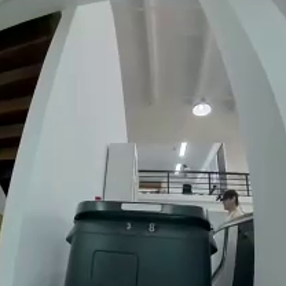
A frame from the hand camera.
Relative to the camera, the spot at (116, 121) is deeper than the spot at (230, 66) by 178 centimeters.
Straight-line distance, the spot at (22, 161) to the spot at (261, 70): 85 centimeters.
Between the spot at (31, 215) and the spot at (179, 123), the object deeper in the scene is the spot at (179, 123).
For the spot at (135, 135) versus the spot at (261, 70), the deeper object is the spot at (135, 135).
The picture puts the spot at (22, 161) at a depth of 72 centimeters.
Going straight from the spot at (31, 215) to the spot at (116, 121) covers 206 centimeters.
